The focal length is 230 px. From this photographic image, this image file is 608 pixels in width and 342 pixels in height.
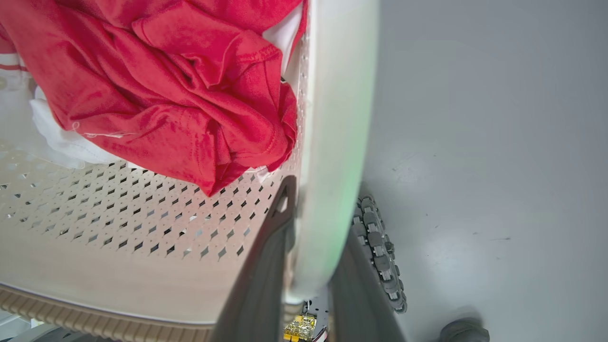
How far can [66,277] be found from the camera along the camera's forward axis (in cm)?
13.3

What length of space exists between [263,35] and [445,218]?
49.0cm

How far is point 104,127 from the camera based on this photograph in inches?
6.09

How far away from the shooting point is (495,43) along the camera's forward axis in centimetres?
33.9

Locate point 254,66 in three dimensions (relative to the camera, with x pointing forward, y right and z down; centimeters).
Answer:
(16.3, -3.3, -7.2)

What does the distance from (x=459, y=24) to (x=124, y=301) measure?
0.49m

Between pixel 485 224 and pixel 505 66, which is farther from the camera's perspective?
pixel 485 224

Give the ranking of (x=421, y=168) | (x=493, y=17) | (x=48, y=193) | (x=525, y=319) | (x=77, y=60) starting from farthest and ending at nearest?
(x=525, y=319)
(x=421, y=168)
(x=493, y=17)
(x=48, y=193)
(x=77, y=60)

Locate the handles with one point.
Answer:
[336,152]

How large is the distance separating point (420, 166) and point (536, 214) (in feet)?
0.86

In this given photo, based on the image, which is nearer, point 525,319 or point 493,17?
point 493,17

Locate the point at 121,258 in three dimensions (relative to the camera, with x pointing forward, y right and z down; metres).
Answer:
(0.151, -0.120, 0.060)

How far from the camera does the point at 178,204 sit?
0.19 meters

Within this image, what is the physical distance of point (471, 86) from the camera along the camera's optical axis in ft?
1.21

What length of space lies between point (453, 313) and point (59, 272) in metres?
0.78

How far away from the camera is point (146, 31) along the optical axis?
14.2cm

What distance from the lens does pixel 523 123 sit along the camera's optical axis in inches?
14.93

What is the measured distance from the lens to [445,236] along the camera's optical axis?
493 mm
